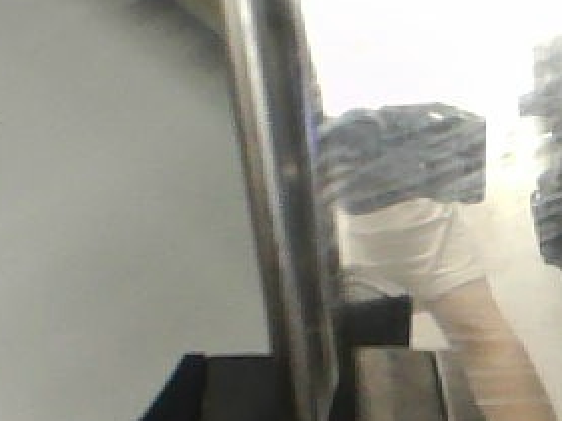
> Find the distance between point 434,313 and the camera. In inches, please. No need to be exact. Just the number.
6
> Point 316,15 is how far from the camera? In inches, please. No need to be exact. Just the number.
5
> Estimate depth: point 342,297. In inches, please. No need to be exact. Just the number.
4
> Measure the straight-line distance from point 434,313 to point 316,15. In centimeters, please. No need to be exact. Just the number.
5
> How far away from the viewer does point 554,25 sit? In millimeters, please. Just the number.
141
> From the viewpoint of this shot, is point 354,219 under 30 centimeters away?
Yes
